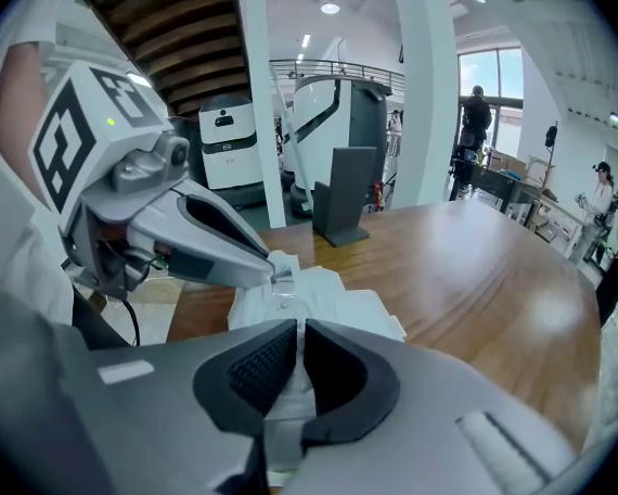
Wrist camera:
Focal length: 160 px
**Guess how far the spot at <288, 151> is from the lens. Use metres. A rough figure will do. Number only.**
1.7

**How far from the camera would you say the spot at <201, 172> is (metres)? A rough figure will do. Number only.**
1.5

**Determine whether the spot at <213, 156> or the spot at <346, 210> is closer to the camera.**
spot at <346, 210>

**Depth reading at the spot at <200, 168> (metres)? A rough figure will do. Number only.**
1.5

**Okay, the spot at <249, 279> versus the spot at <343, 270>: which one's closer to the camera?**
spot at <249, 279>

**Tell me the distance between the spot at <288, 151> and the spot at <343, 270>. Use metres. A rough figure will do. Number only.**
1.9

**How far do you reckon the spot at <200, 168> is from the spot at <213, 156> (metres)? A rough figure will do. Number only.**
0.4

